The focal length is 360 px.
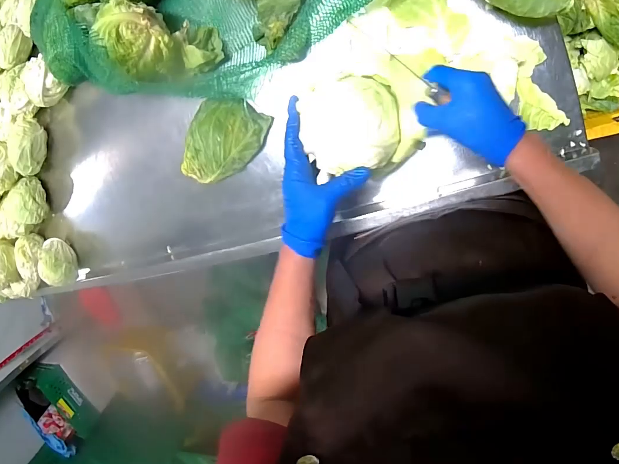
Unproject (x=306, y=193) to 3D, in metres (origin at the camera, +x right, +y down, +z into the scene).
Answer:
(-0.003, -0.042, 0.392)

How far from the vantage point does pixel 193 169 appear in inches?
20.75

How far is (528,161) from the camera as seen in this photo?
0.299 meters

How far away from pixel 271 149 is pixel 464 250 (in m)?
0.317

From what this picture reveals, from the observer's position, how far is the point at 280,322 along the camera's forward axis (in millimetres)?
397

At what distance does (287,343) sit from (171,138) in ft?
1.291

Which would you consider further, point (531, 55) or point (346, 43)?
point (346, 43)

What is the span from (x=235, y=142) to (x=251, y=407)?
0.346 m

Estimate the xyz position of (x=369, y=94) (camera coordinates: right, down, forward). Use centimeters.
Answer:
(5.8, -13.9, 34.6)

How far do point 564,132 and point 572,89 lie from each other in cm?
6.3

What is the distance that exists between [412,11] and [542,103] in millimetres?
212

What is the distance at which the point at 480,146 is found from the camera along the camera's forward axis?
305mm

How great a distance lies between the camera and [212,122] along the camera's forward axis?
488mm

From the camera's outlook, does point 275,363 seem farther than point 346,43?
No

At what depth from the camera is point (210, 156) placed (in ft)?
1.644

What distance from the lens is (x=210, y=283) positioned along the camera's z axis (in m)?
1.494

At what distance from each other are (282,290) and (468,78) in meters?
0.299

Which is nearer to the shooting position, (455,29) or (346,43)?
(455,29)

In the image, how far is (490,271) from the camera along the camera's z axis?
31.2 cm

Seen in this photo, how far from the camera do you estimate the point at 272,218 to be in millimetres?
561

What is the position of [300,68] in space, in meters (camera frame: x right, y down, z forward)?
(-0.020, -0.227, 0.477)
